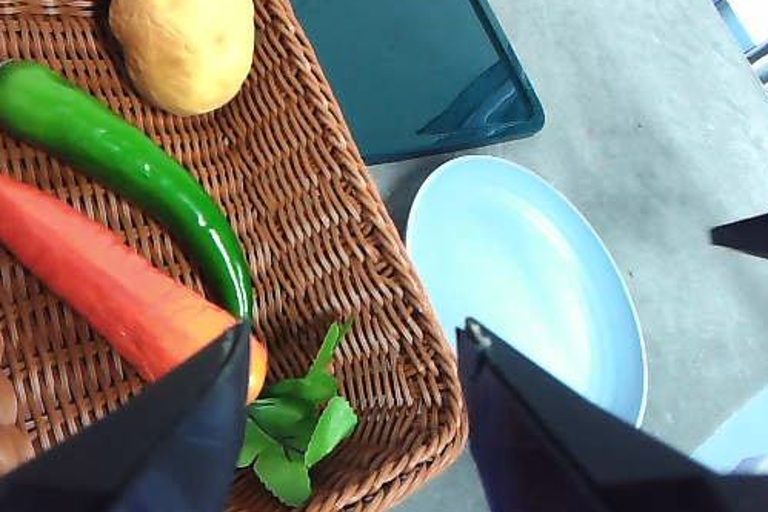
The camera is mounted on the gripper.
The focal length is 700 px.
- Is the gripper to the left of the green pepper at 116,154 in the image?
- No.
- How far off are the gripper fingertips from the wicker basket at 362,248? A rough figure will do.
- 8 inches.
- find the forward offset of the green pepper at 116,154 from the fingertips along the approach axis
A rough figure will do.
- 6 inches.
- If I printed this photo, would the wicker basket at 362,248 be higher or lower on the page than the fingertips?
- Higher.
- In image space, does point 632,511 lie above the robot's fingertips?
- No.
